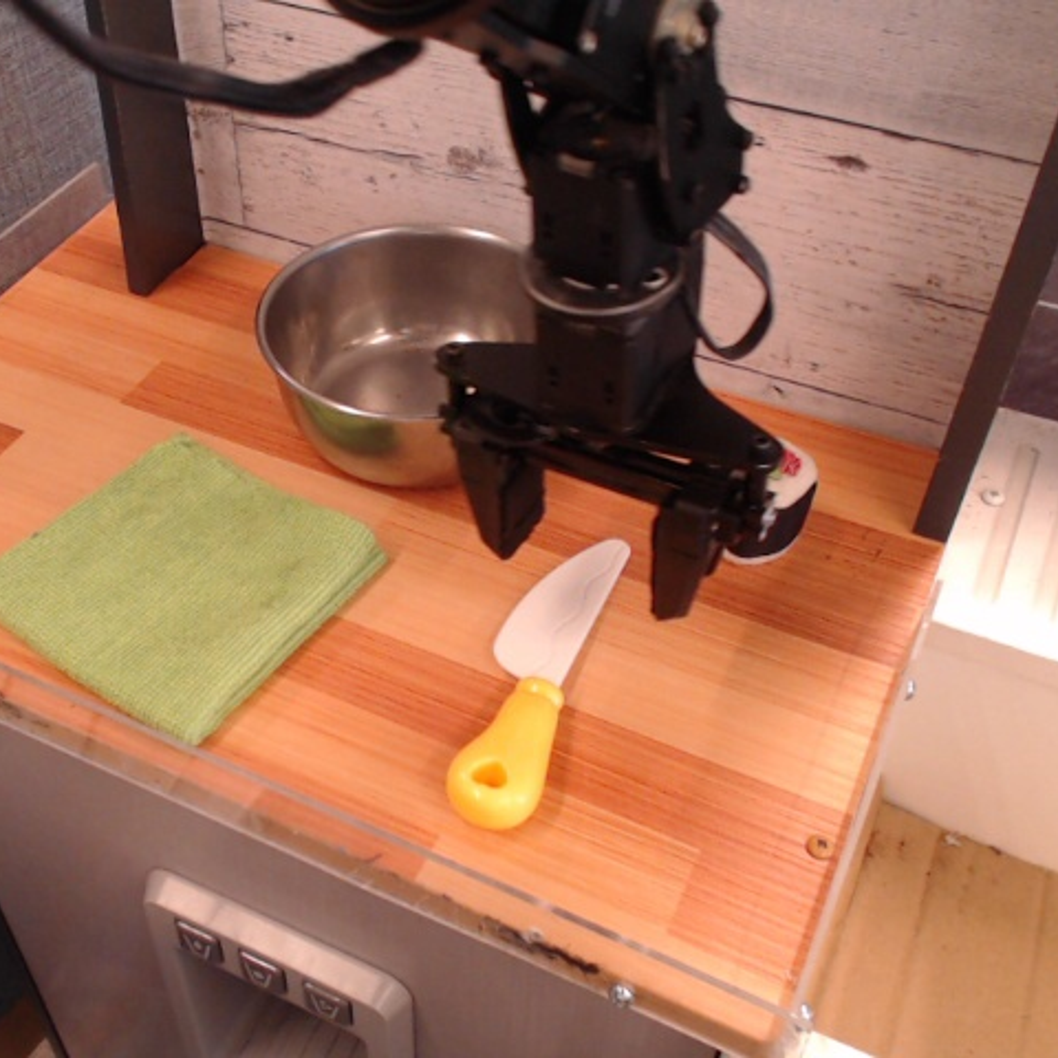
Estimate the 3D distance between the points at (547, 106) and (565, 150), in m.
0.023
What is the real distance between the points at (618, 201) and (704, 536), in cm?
9.9
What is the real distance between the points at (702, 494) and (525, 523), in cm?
7.8
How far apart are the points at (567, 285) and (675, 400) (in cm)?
5.4
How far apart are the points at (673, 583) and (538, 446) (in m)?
0.054
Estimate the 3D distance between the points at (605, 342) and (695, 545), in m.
0.064
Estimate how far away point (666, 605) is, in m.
0.387
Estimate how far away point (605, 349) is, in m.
0.338
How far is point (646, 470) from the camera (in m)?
0.371
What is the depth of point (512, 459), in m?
0.396
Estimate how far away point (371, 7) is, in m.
0.222
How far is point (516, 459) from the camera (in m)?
0.399
